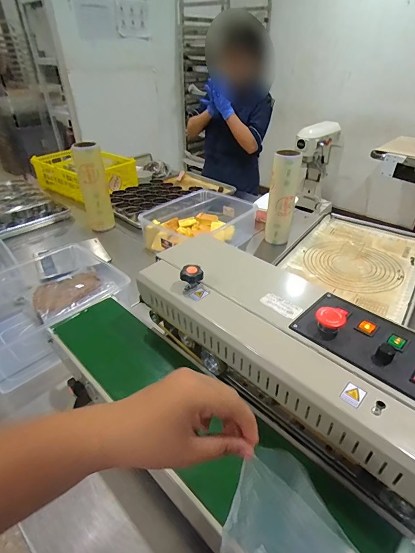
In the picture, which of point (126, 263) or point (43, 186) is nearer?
point (126, 263)

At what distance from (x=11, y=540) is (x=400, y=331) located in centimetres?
131.2

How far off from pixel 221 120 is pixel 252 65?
0.25 m

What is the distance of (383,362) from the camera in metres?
0.40

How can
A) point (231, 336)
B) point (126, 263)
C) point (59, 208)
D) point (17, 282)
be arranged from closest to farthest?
point (231, 336) < point (17, 282) < point (126, 263) < point (59, 208)

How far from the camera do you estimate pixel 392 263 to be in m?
1.05

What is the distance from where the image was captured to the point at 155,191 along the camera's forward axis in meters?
1.49

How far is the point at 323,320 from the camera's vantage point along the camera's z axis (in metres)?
0.43

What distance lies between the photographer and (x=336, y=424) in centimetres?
36.1

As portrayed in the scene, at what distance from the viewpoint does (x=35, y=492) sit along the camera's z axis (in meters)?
0.24

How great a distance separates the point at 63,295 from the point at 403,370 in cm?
74.3

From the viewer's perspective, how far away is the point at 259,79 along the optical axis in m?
1.43

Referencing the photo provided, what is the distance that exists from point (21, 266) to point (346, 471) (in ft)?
2.85

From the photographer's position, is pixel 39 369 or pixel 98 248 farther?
pixel 98 248

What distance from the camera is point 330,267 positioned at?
103.9 cm

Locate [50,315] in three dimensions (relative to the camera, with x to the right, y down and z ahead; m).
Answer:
(-0.372, 0.092, 0.758)

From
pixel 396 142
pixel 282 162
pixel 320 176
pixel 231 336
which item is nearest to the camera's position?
pixel 231 336

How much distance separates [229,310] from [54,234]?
1005 mm

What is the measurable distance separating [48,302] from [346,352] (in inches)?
27.61

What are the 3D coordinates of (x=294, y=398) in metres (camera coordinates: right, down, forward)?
(0.109, 0.153, 0.395)

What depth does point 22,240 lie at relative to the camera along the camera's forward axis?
1.18 metres

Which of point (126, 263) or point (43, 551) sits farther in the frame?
point (126, 263)

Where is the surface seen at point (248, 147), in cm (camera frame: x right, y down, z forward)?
(19.5, -61.6, 154.0)
